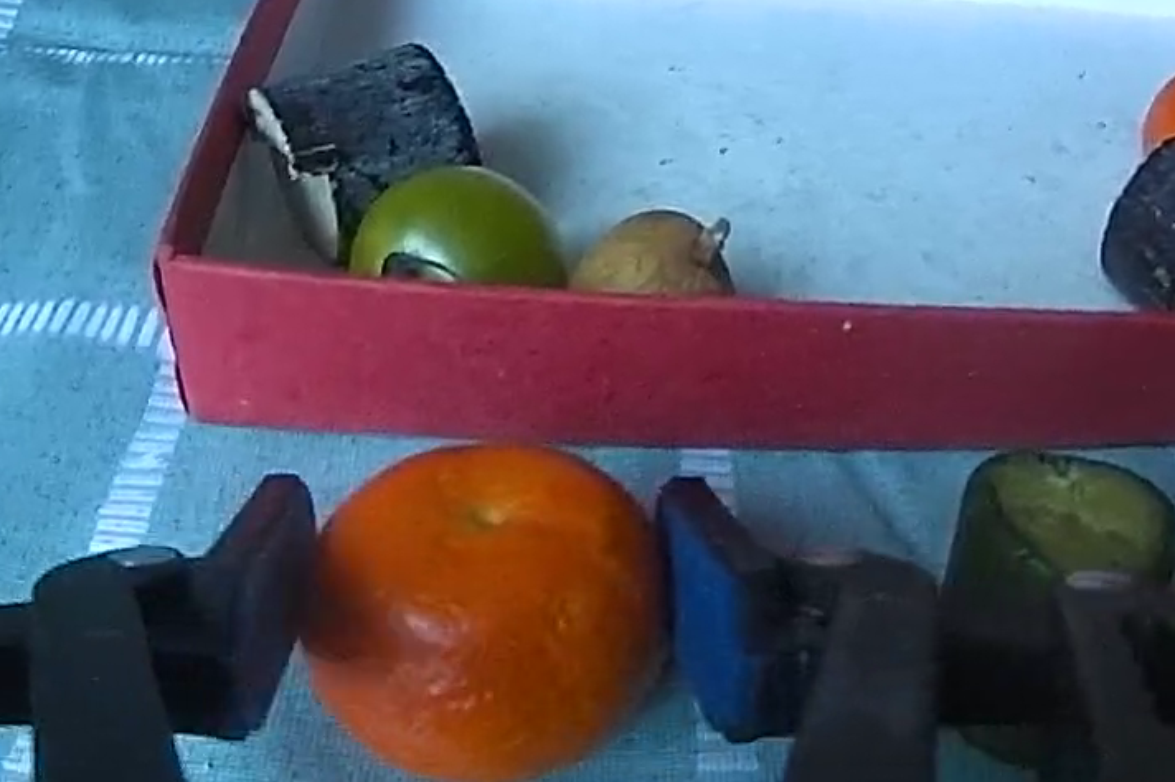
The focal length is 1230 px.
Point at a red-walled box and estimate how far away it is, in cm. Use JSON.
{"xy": [910, 84], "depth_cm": 29.4}
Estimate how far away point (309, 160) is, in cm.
21.0
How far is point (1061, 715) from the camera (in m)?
0.080
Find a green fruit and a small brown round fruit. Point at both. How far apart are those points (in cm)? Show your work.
Green fruit: pixel (459, 220), depth: about 19.3 cm
Small brown round fruit: pixel (652, 256), depth: about 19.0 cm
Gap in the image plane: about 3.0 cm
Depth gap = 19.3 - 19.0 = 0.3 cm
Total distance = sqrt(gap in the image plane^2 + depth gap^2) = sqrt(3.0^2 + 0.3^2) = 3.0 cm
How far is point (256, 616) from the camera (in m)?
0.109
